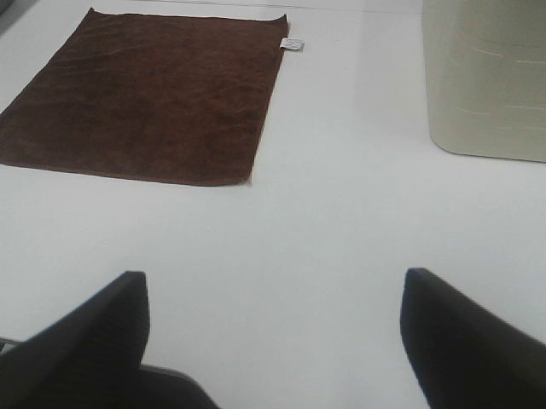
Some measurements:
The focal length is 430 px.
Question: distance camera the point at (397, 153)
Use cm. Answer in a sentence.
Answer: The point at (397, 153) sits about 46.5 centimetres away.

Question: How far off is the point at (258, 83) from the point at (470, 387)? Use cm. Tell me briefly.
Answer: 49.3 centimetres

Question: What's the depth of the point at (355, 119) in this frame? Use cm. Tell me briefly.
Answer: Depth: 49.9 centimetres.

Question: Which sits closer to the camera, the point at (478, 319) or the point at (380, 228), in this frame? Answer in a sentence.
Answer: The point at (478, 319) is closer.

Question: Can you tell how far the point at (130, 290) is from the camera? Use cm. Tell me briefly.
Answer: Approximately 10.5 centimetres.

